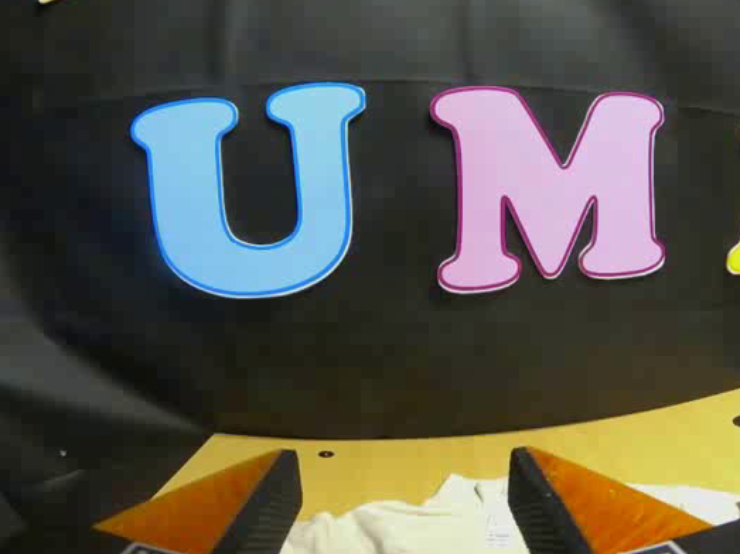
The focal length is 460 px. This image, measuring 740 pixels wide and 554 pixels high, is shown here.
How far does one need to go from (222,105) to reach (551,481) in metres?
0.616

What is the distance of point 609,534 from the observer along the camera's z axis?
80 millimetres

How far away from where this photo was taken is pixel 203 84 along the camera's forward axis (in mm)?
556

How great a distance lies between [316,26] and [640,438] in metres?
0.879

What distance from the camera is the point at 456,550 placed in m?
0.417

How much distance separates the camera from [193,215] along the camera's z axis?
59.5 centimetres

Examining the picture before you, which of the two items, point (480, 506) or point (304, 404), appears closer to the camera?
point (480, 506)

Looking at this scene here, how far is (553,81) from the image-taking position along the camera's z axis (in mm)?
535

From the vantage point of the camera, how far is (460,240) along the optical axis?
1.949 ft

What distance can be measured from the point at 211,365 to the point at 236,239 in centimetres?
24.7

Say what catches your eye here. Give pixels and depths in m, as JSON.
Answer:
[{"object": "desk", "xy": [406, 462], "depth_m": 0.668}]

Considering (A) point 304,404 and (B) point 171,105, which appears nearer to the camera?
(B) point 171,105

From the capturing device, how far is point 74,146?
1.896 feet

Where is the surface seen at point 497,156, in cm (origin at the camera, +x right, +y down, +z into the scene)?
(16.7, -18.1, 56.1)

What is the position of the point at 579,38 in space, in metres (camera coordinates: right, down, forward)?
(0.297, -0.388, 0.516)

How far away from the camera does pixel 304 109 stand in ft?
1.842

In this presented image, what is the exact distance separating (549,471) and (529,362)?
571mm
